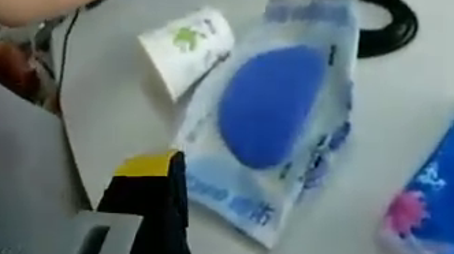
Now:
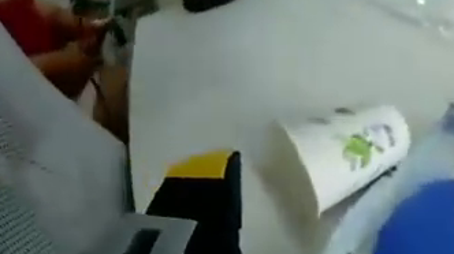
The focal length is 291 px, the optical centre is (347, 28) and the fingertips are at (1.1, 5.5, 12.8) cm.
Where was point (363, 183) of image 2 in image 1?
[203, 68]
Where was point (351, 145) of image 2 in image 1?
[179, 35]
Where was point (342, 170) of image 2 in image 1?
[176, 54]
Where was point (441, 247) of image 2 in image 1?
[267, 105]
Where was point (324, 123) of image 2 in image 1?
[162, 27]
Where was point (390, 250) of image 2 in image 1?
[230, 115]
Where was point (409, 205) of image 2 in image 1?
[239, 77]
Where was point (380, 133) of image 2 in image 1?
[202, 24]
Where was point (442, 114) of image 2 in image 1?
[265, 8]
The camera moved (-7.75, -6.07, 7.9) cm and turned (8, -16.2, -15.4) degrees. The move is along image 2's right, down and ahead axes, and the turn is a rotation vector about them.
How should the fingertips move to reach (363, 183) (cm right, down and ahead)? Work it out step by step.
In image 1: (203, 68)
Lens distortion: too large to triangulate
Depth by eye ≈ 16.7 cm
Right of the camera ≈ 1.0 cm
Down from the camera ≈ 9.9 cm
Offset = (right, down, depth) - fingertips = (1.0, 9.9, 16.7) - (1.1, 5.5, 12.8) = (-0.1, 4.4, 3.9) cm
If I closed now, would that point be between the fingertips? no
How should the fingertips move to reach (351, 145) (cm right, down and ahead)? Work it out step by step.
In image 1: (179, 35)
Lens distortion: too large to triangulate
Depth by eye ≈ 16.2 cm
Right of the camera ≈ 0.2 cm
Down from the camera ≈ 6.9 cm
Offset = (right, down, depth) - fingertips = (0.2, 6.9, 16.2) - (1.1, 5.5, 12.8) = (-0.9, 1.4, 3.4) cm
If I closed now, would that point be between the fingertips? no
